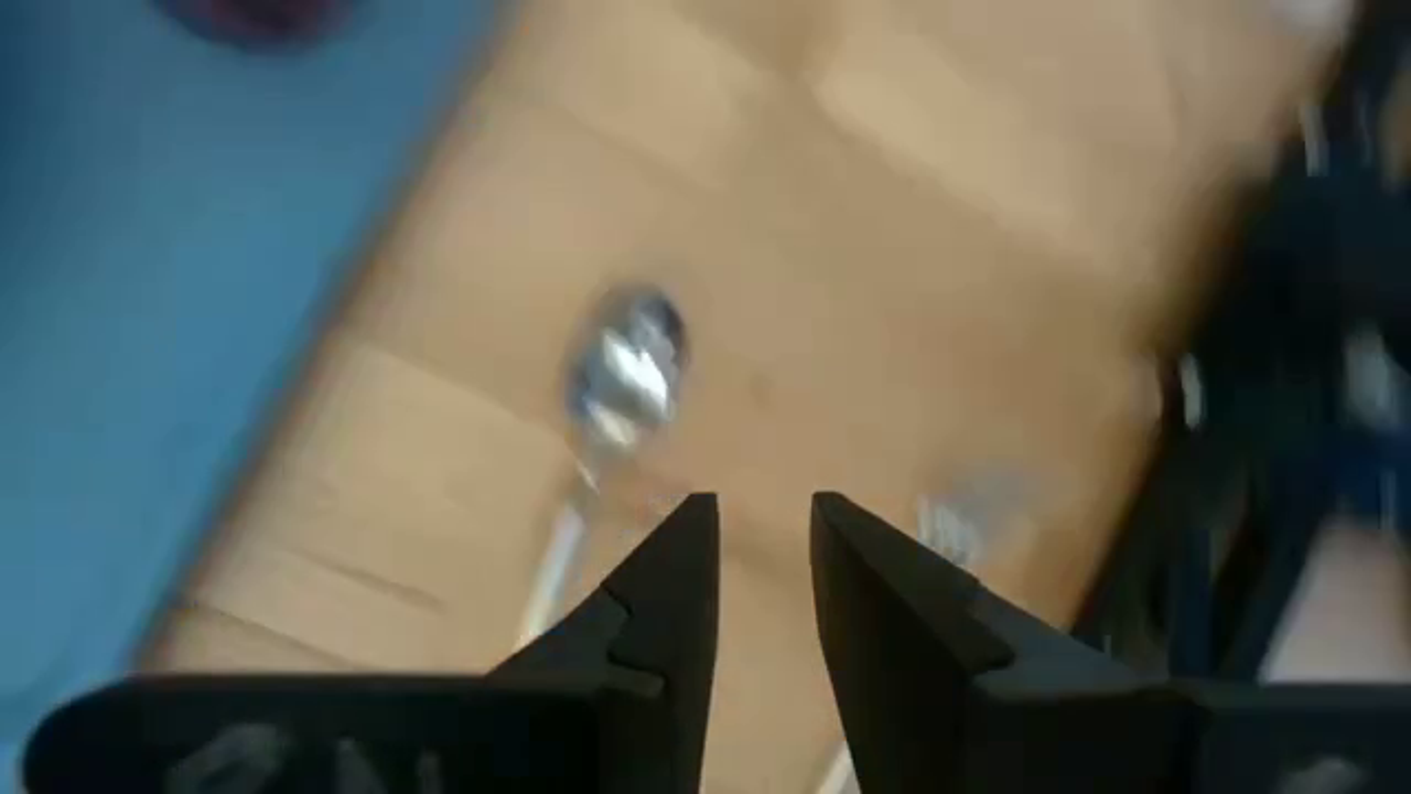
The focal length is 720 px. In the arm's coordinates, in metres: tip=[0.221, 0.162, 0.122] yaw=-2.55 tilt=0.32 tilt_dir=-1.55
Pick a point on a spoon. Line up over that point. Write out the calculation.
Spoon: pixel (625, 378)
Spot straight below the gripper: (664, 415)
Error right in the picture ≈ -0.013 m
Error up in the picture ≈ 0.013 m
Picture right, in the arm's axes = (cos(yaw), sin(yaw)) = (cos(-2.55), sin(-2.55)) = (-0.830, -0.558)
Picture up, in the arm's axes = (-sin(yaw), cos(yaw)) = (0.558, -0.830)
Move = error right · picture right + error up · picture up = -0.013 · (-0.830, -0.558) + 0.013 · (0.558, -0.830) = (0.018, -0.004) m
Target = tip + move = (0.221, 0.162) + (0.018, -0.004) = (0.239, 0.158) m
Length of the move = √(0.018² + (-0.004)²) = 0.018 m
Lined up to begin with (within 0.02 m)? 0.018 < 0.02, so yes
